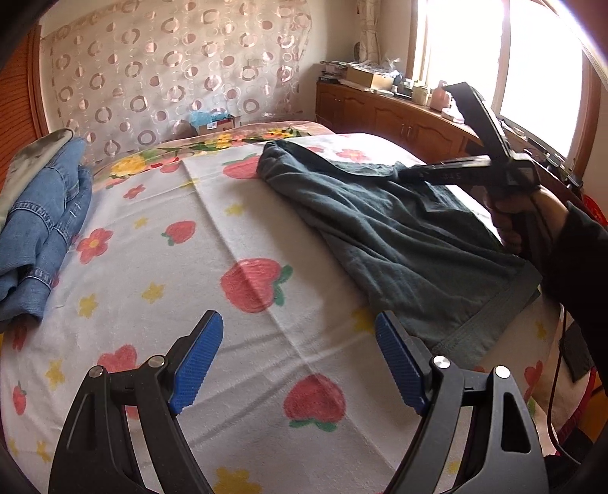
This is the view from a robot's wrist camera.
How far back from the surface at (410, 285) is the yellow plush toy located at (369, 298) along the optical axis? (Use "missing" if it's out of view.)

missing

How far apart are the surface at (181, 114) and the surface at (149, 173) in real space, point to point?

It's about 71.6 inches.

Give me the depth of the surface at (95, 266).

That's 7.2 inches.

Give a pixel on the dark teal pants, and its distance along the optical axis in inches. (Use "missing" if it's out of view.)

(402, 243), 8.0 inches

